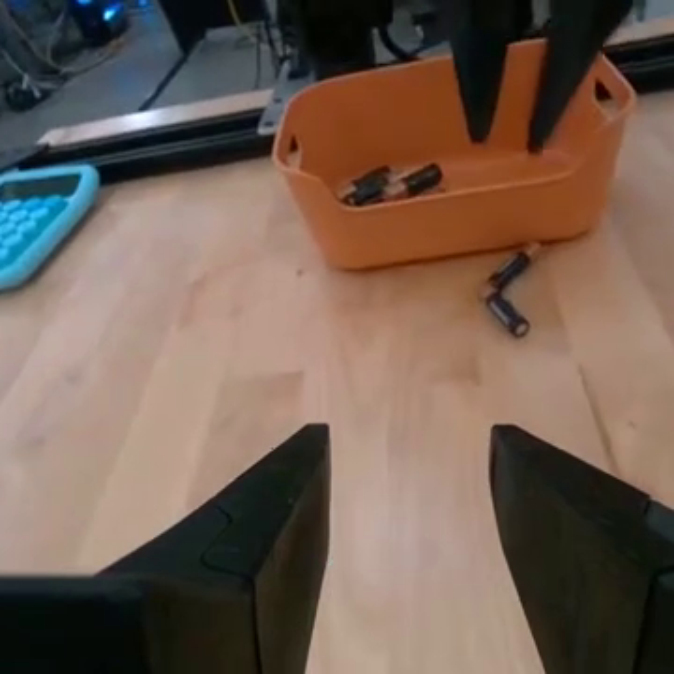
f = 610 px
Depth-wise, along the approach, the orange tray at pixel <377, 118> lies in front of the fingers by 36.0 centimeters.
